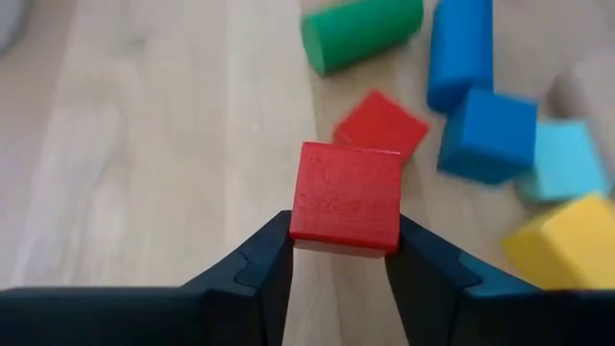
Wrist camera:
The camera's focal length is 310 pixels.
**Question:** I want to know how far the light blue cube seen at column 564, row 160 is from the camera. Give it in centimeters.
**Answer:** ~13.5 centimeters

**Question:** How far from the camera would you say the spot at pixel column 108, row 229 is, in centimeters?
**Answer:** ~14.3 centimeters

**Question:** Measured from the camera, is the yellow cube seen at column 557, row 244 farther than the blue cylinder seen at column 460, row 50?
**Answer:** No

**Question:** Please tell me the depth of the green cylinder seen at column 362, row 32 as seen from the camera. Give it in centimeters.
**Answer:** ~15.8 centimeters

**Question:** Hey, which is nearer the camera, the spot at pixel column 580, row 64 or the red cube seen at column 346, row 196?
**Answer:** The red cube seen at column 346, row 196

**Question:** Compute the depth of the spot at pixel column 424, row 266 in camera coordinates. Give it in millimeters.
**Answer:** ~74 millimeters

